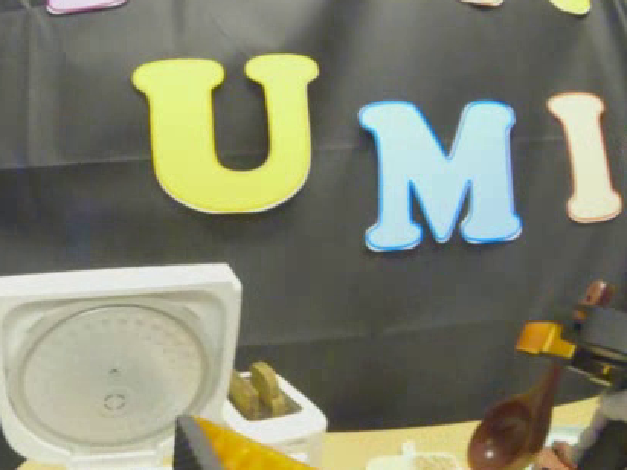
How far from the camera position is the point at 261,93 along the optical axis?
965 millimetres

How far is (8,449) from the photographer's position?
0.879 m

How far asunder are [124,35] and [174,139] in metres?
0.294

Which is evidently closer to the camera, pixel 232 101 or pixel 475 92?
pixel 232 101

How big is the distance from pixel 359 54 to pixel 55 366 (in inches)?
35.08

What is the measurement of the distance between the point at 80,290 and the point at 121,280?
0.145ft

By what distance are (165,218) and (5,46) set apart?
1.937 ft

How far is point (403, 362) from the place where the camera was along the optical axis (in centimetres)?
105.3

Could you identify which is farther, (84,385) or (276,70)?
(276,70)

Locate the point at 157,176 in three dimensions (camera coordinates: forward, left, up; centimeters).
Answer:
(92.3, 30.6, 13.3)

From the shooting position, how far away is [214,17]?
0.948 meters

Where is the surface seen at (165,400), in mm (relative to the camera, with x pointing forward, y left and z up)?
(515, 154, -217)

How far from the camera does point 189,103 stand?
0.928 m

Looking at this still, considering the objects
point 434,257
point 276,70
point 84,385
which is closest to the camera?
point 84,385

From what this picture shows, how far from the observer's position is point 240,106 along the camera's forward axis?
3.142 ft

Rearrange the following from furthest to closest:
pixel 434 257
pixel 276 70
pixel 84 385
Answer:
pixel 434 257, pixel 276 70, pixel 84 385

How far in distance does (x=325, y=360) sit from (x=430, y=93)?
667 mm

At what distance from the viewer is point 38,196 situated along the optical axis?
0.877 m

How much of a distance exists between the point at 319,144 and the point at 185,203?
1.005 ft

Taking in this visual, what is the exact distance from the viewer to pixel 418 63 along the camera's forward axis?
1.019 metres

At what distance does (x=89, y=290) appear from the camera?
16.57 inches

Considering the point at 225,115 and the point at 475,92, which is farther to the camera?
the point at 475,92

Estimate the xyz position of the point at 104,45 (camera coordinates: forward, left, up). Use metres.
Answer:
(0.906, 0.415, 0.472)
